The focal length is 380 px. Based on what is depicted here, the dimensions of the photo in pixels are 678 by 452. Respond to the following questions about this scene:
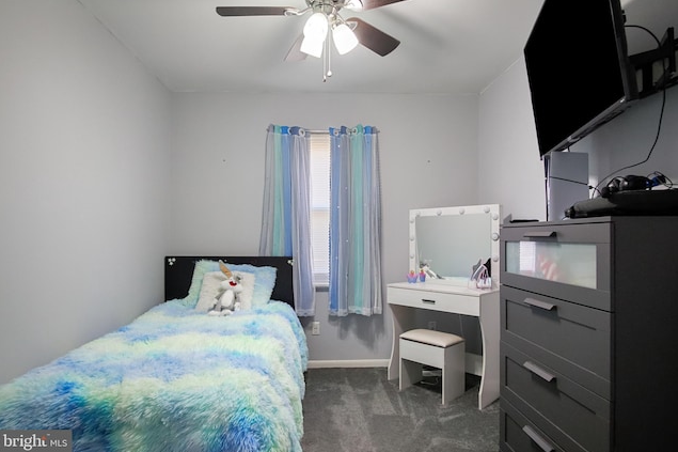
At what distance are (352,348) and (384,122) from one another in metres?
2.07

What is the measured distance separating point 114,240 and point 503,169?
112 inches

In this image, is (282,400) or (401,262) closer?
(282,400)

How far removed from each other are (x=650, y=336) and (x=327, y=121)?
2.85m

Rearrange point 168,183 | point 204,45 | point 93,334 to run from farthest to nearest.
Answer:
point 168,183
point 204,45
point 93,334

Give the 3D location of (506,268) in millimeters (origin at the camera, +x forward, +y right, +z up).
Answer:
(1809, 791, -201)

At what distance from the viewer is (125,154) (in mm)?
2566

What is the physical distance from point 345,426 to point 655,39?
248 cm

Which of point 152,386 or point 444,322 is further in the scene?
point 444,322

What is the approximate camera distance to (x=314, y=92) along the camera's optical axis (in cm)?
344

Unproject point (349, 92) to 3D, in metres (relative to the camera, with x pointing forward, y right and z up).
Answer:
(3.45, 0.10, 1.20)

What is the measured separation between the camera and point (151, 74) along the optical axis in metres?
3.00

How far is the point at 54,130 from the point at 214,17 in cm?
106

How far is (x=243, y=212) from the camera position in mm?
3431

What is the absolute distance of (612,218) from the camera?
3.76 feet

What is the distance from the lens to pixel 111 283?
238 centimetres

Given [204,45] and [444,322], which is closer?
[204,45]

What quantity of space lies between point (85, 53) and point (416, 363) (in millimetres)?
3041

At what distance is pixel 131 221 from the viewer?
105 inches

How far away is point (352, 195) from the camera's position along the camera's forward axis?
3396mm

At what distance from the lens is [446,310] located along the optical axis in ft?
9.14

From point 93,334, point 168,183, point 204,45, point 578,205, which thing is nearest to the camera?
point 578,205

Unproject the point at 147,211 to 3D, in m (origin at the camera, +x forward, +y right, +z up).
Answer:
(2.92, -1.45, 0.11)
